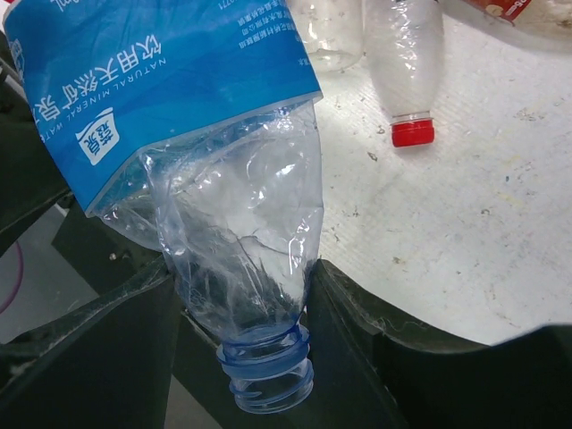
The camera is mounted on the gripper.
### What is the distance between the camera and the spot at (412, 302)?
0.360 m.

### Estimate the camera's range to the spot at (167, 295).
0.107 m.

### quick q: the spot at (389, 54) under 0.2 m from the cam?
No.

